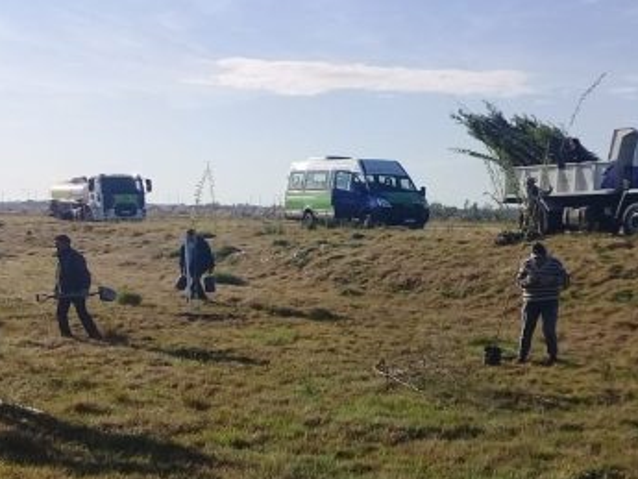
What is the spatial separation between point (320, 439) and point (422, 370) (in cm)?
405

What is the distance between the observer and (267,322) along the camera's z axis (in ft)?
60.9

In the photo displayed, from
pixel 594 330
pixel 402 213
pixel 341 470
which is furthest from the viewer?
pixel 402 213

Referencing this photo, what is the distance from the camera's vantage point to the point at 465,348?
51.3 ft

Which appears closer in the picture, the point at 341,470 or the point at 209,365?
the point at 341,470

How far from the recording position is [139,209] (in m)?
53.8

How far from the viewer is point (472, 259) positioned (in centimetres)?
2411

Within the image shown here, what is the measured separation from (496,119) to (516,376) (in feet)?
62.4

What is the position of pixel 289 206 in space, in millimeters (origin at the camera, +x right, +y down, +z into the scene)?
(-1044, -1204, 38591)

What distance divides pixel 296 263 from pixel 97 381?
53.7 feet

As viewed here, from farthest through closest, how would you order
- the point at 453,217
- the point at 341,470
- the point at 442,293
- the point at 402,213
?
the point at 453,217, the point at 402,213, the point at 442,293, the point at 341,470

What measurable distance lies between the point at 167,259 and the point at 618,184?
1535cm

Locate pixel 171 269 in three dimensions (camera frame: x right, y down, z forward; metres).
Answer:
(-4.29, 0.88, 31.38)

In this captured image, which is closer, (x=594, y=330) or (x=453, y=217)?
(x=594, y=330)

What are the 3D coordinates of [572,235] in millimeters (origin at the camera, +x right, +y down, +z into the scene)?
(6047, -100, 24578)

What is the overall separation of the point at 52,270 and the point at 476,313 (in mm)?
14378

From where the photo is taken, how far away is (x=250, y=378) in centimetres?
1285

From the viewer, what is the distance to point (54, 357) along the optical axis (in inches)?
558

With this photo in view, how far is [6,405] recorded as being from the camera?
35.2 ft

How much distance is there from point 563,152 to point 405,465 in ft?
64.2

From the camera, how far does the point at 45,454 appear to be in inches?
348

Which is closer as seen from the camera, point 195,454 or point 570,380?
point 195,454

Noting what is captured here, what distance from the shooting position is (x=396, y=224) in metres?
35.7
